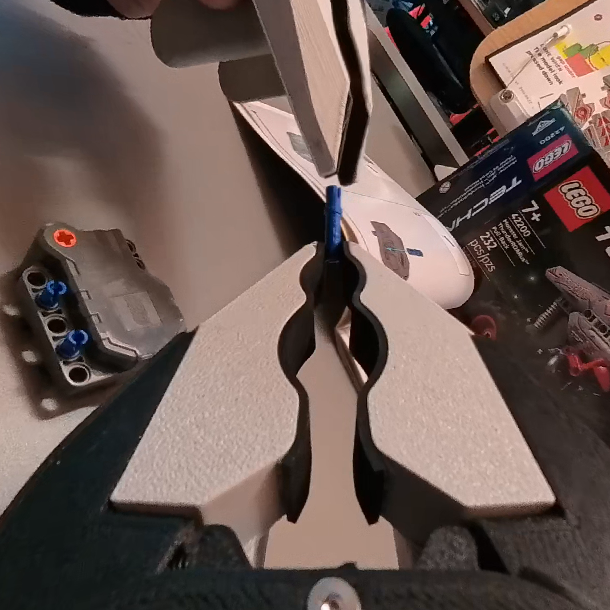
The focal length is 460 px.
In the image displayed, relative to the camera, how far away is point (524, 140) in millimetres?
326

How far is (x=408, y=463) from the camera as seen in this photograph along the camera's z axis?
0.069 m

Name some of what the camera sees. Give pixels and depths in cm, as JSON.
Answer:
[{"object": "blue pin", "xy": [334, 220], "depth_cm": 13.6}]

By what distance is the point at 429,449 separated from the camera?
0.233ft

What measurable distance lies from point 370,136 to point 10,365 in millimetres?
367

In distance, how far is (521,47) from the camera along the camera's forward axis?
0.409m

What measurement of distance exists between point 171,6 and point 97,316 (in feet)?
0.330

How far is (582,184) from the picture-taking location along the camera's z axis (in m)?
0.270

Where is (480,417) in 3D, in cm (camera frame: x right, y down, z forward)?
(3.0, 1.9, 7.5)

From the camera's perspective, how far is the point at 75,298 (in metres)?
0.142

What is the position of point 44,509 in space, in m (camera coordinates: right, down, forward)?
(-0.035, 0.028, 0.066)

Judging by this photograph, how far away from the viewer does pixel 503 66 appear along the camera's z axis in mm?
410

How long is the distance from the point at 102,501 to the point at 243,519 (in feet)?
0.065

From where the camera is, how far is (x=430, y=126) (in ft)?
1.930
